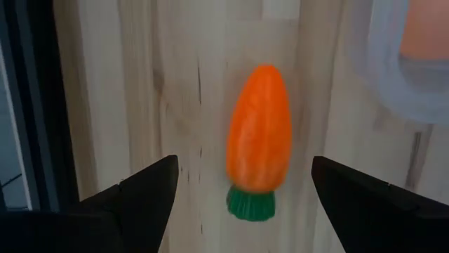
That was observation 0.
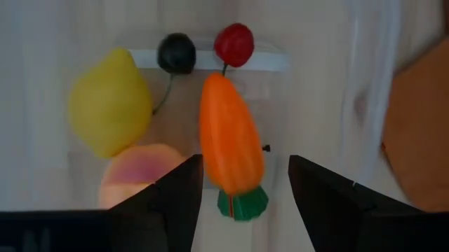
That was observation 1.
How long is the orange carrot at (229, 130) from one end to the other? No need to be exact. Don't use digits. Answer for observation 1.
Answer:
eight centimetres
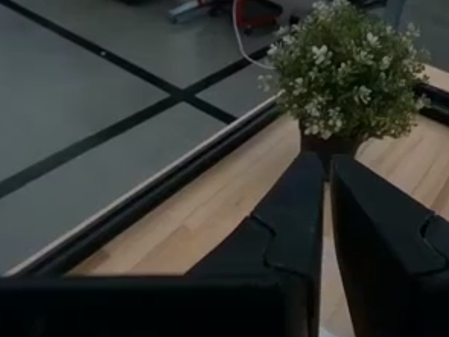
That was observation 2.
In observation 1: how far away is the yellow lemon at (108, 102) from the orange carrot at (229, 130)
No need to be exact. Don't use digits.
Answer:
six centimetres
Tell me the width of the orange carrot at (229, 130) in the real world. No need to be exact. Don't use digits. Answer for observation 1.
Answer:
three centimetres
